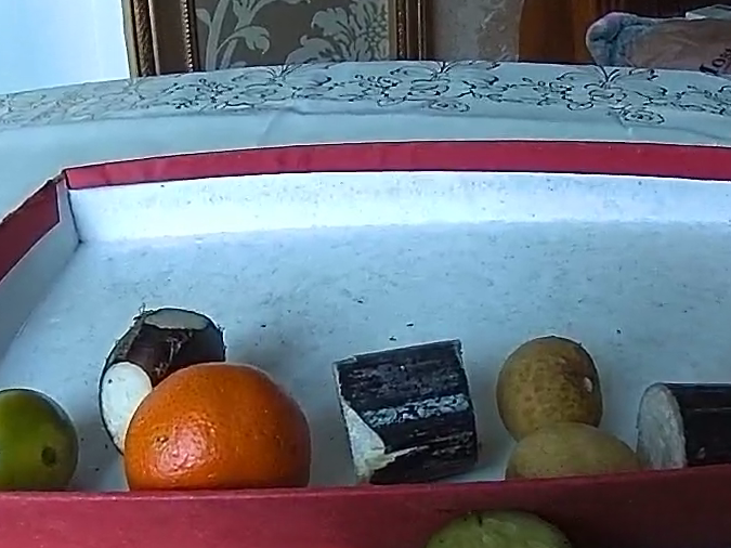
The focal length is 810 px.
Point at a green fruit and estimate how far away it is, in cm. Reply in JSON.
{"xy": [14, 440], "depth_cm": 18.0}
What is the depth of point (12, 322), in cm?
26.5
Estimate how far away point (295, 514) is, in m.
0.162
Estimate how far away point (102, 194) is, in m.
0.312
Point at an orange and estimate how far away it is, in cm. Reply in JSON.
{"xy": [219, 426], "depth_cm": 16.8}
